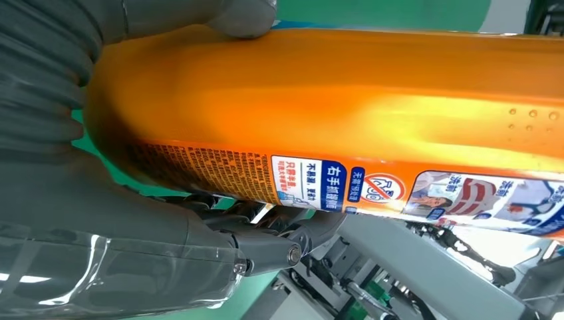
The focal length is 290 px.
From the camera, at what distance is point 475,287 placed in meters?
0.864

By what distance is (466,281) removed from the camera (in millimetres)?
879

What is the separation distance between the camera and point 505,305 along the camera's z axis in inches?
32.12

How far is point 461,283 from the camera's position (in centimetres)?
87.8

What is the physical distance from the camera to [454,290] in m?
0.880
